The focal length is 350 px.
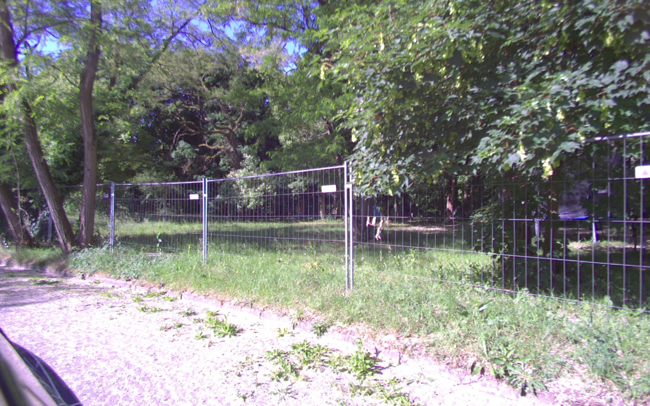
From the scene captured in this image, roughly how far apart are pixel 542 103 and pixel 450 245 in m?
8.55

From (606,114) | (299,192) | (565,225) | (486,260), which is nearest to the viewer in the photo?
(606,114)

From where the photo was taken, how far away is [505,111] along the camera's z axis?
117 inches

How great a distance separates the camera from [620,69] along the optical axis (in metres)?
2.75

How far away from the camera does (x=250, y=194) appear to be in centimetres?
2653

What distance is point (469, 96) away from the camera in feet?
10.9

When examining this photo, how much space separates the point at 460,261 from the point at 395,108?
4692 millimetres

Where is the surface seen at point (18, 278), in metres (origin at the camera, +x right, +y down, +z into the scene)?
(-6.66, 1.59, 7.58)

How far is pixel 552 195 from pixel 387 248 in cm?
559

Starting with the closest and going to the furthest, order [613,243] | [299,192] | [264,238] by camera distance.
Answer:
[613,243] → [264,238] → [299,192]

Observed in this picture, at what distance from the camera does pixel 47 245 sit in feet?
34.3

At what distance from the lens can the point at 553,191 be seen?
17.1ft

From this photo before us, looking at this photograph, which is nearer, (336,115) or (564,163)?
(564,163)

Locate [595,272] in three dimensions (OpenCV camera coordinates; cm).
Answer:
(416, 103, 540)

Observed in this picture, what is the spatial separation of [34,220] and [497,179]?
1469cm

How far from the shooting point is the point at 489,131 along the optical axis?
3125mm

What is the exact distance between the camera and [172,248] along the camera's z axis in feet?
32.7

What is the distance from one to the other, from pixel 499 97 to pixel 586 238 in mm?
11331

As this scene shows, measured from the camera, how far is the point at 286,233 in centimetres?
1663

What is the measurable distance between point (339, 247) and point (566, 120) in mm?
8289

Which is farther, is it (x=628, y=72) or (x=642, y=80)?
(x=642, y=80)

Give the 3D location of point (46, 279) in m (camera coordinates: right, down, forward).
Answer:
(-6.07, 1.61, 7.60)

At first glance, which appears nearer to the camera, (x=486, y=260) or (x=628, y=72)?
(x=628, y=72)
